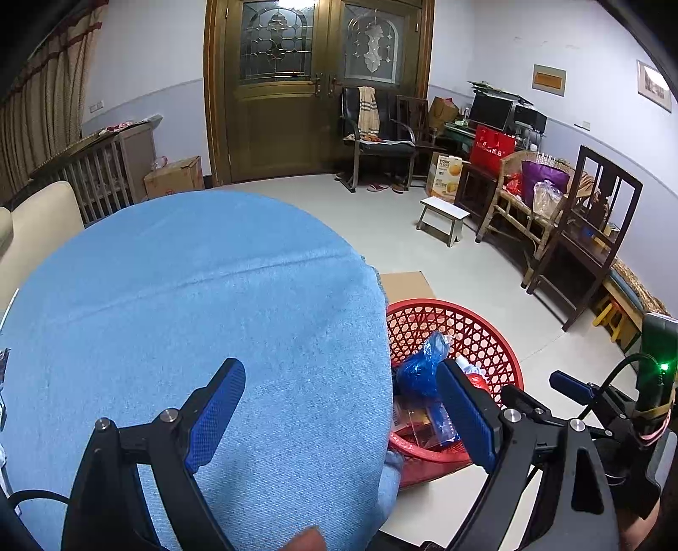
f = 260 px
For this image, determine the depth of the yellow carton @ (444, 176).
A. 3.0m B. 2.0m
B
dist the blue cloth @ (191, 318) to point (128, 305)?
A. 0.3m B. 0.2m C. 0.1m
C
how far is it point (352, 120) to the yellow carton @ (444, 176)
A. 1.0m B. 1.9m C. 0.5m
A
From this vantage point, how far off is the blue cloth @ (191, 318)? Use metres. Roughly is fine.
0.3m
